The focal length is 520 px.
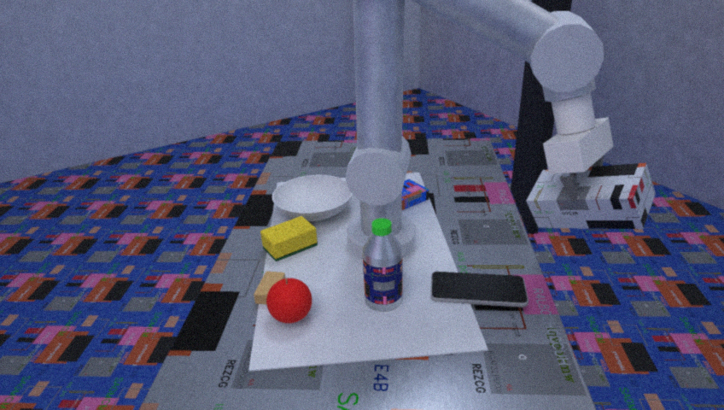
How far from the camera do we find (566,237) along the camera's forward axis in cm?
245.3

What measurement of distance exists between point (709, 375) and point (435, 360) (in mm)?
1473

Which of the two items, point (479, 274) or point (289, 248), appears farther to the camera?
point (289, 248)

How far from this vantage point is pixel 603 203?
0.81m

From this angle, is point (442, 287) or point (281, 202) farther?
point (281, 202)

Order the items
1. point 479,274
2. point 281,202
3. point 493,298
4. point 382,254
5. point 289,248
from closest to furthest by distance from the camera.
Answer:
point 382,254 → point 493,298 → point 479,274 → point 289,248 → point 281,202

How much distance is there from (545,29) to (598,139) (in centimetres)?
19.9

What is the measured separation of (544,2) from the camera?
219.1 cm

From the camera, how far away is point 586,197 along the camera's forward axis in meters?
0.82

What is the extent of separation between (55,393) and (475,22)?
1.82 m

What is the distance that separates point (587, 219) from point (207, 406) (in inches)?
25.28

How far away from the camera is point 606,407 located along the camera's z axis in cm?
162.5

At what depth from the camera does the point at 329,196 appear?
3.765 ft

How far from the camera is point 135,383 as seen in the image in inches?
70.44

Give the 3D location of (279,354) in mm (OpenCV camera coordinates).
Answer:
(-120, 218, 754)

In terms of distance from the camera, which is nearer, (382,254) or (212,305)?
(382,254)

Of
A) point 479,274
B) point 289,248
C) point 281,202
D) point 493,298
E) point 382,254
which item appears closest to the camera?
point 382,254

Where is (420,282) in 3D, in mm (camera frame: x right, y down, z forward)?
(100, 132, 887)

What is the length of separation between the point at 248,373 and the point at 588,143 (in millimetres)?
612

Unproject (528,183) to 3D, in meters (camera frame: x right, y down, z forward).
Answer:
(0.794, -0.104, 2.472)

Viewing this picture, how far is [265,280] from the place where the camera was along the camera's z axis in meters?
0.88

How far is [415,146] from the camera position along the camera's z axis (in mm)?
1398

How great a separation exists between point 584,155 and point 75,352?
191.5 cm
